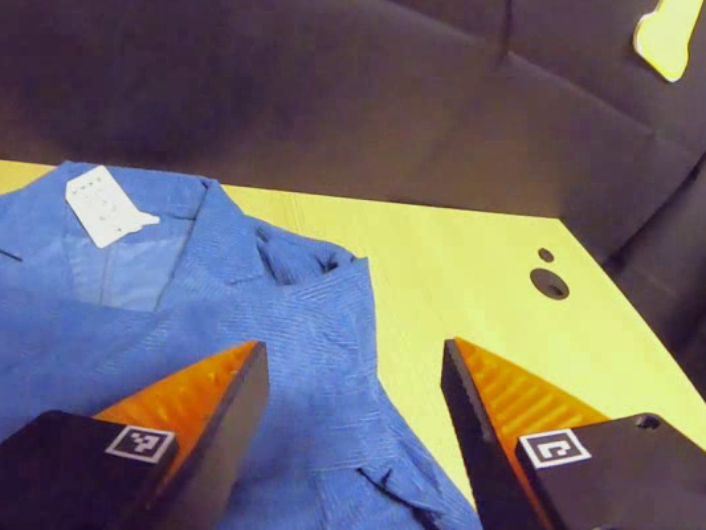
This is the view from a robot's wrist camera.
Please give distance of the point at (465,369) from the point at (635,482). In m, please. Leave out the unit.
0.065

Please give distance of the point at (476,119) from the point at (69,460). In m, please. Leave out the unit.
0.425

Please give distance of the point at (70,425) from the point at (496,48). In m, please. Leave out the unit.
0.402

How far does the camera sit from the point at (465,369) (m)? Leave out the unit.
0.114

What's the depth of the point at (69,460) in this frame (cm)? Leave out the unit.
5.5

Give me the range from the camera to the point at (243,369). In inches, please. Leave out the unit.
4.5

